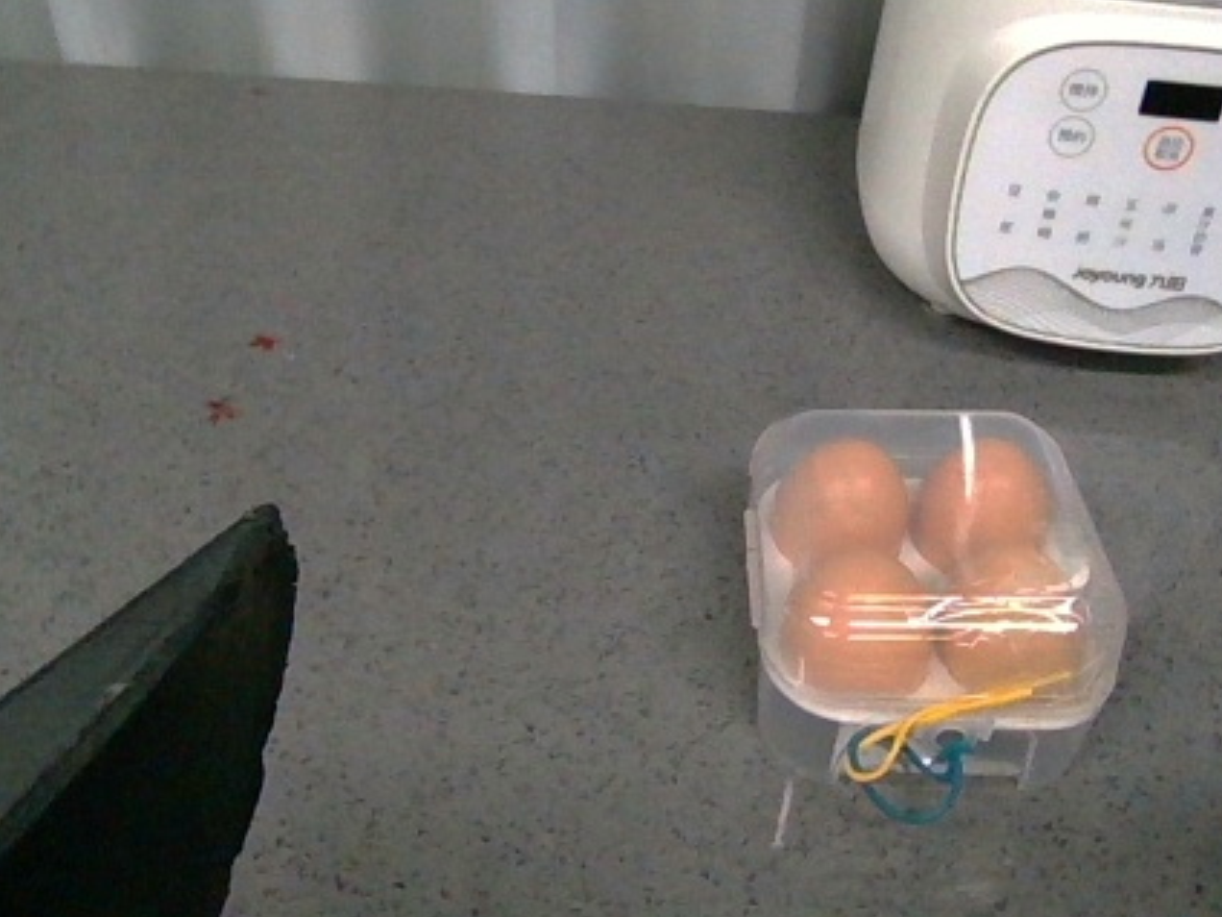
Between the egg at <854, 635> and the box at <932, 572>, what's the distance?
4.7cm

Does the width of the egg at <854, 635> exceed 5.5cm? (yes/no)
no

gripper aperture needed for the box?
10.4cm

